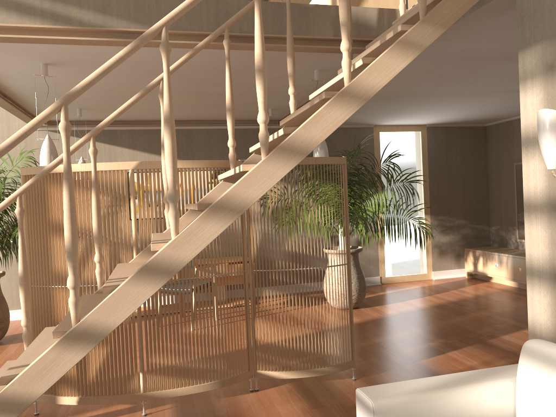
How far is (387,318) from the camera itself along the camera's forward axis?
5.24m

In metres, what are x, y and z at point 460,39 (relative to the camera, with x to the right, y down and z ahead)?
(1.26, -1.17, 3.33)

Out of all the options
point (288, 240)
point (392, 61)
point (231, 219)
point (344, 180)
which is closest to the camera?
point (231, 219)

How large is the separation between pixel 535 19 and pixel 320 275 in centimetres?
509

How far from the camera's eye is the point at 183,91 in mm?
4814

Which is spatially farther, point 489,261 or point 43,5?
point 489,261

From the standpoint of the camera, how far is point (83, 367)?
309 cm

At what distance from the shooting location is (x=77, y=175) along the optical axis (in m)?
3.06

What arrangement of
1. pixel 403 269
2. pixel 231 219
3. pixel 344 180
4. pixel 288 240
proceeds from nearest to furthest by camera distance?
pixel 231 219
pixel 344 180
pixel 288 240
pixel 403 269

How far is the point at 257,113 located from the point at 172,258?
4.38 meters

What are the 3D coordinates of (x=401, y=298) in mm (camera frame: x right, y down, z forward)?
(1593, 1166, 6210)

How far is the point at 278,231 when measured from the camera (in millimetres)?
3357

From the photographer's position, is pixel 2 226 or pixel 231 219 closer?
pixel 231 219

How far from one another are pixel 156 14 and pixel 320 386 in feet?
9.08

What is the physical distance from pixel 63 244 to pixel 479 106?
5.12m

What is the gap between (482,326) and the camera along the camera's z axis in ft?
15.7

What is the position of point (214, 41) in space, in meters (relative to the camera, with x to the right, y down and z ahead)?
(-0.42, -1.12, 3.23)

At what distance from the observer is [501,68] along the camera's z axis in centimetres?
418

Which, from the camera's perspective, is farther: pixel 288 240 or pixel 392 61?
pixel 288 240

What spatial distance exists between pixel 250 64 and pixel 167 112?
207 centimetres

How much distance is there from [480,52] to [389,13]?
30.8 inches

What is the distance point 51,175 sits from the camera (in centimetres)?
308

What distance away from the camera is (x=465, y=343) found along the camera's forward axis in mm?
4265
